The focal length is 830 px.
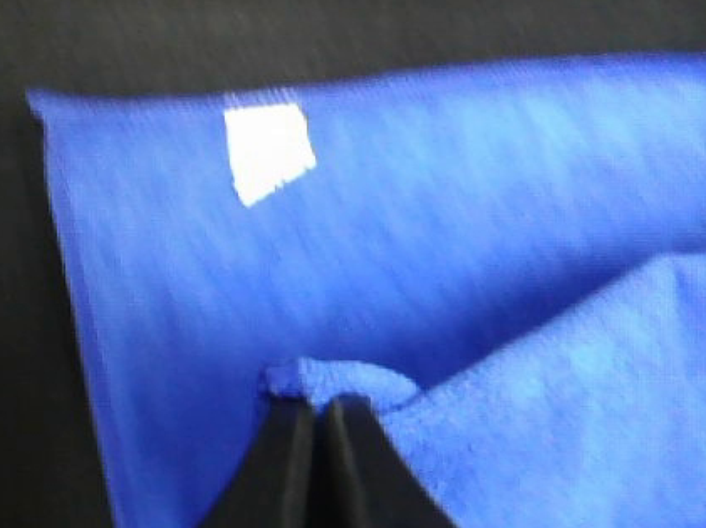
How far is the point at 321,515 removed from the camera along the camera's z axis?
0.103 metres

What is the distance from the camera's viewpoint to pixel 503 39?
29.4cm

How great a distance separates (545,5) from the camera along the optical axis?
314mm

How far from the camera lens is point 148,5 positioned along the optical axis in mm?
234

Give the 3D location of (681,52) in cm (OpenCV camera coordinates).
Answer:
(12.9, -8.3, 33.4)

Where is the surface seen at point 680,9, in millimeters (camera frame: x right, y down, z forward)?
(133, -105, 346)

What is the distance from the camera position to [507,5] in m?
0.305

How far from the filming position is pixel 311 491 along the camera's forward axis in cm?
9.8

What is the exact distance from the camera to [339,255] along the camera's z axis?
0.232 metres

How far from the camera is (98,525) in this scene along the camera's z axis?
7.69 inches

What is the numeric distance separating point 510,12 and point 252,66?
11.0 cm

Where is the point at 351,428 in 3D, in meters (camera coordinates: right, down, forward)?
(0.000, 0.021, 0.105)

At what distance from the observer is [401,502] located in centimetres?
8.8
